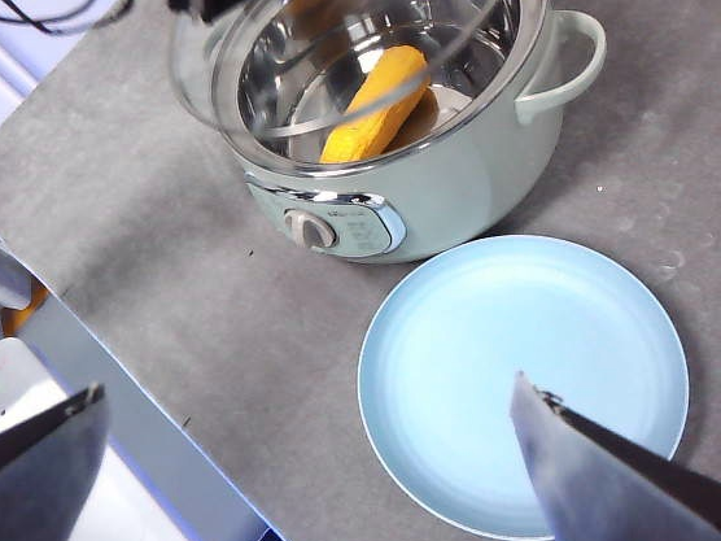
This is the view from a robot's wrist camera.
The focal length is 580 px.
[request] Left or right: which way must the jaws travel to line up with the light-blue plate at (x=546, y=308)? Answer in a sentence.
[reply] I'm going with right.
[request] Left or right: which way must the jaws travel to line up with the corn at (x=365, y=136)? Answer in a sentence.
[reply] I'm going with right.
[request] Going 200 mm along the direction the fingers point: short of the light-blue plate at (x=546, y=308) still? Yes or no?
[reply] yes
[request] I'd like the distance from the camera to the corn at (x=365, y=136). In mm, please. Answer in a sentence.
[reply] It's 431 mm away.
